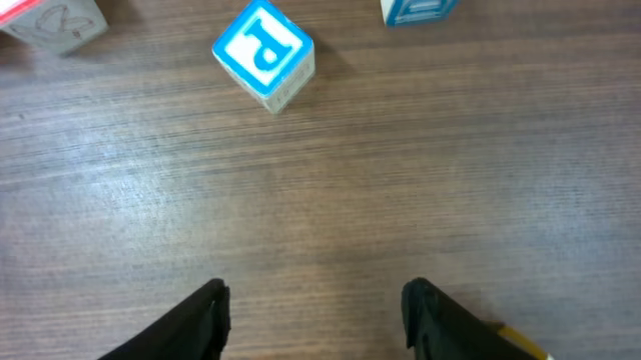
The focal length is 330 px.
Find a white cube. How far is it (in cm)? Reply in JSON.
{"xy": [263, 49], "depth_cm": 12.6}
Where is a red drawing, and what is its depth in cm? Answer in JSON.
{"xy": [54, 24], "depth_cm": 14.0}
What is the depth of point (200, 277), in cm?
15.6
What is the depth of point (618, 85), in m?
0.156
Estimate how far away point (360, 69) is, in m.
0.157
